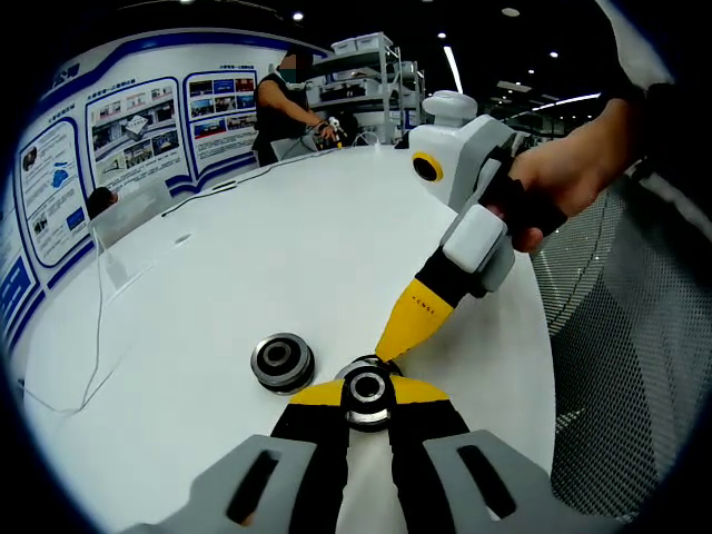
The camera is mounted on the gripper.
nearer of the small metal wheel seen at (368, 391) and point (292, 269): The small metal wheel seen at (368, 391).
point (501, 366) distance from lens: 14 cm.
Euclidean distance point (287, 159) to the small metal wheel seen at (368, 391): 151 cm.
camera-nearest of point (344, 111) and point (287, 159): Point (287, 159).
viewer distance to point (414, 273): 24 cm.
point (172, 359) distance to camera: 15 cm.
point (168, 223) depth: 54 cm.
